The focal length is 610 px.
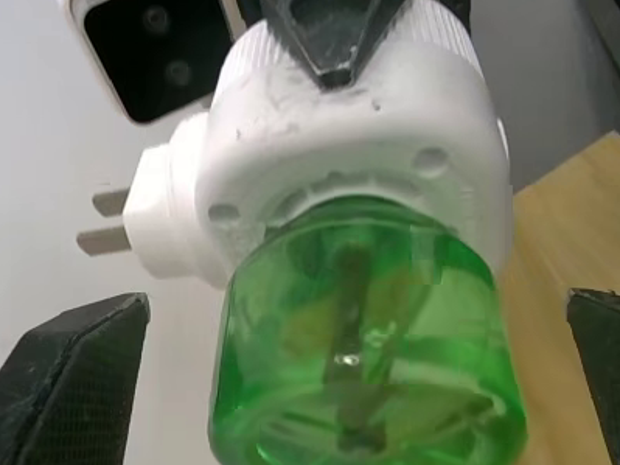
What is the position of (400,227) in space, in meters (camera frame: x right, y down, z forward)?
(0.013, -0.001, 0.090)

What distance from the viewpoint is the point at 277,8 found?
10.3 cm

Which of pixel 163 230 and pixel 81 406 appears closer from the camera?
pixel 81 406

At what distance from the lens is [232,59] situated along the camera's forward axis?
11.0cm

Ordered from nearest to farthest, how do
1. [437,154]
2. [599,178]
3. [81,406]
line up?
[81,406]
[437,154]
[599,178]

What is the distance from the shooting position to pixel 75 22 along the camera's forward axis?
0.173 metres

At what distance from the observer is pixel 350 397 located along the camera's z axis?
0.079m

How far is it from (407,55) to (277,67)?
2.1cm

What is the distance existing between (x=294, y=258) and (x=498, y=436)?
38mm

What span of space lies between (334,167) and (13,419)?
0.180ft

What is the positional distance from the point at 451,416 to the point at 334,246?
29mm

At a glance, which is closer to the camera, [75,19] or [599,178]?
[75,19]

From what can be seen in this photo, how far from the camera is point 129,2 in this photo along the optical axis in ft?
0.561

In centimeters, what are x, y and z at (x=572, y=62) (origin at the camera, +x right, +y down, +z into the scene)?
(36.6, -23.6, 85.8)

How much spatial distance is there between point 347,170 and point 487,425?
0.042m

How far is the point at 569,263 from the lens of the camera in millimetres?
453

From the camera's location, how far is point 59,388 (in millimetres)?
69

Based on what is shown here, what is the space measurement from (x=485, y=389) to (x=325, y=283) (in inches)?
1.01

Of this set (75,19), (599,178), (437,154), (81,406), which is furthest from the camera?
(599,178)

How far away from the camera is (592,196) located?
487 mm

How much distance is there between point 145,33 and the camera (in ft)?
0.581

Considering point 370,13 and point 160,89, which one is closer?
point 370,13

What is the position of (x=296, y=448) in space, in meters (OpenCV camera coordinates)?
(-0.002, 0.032, 0.089)
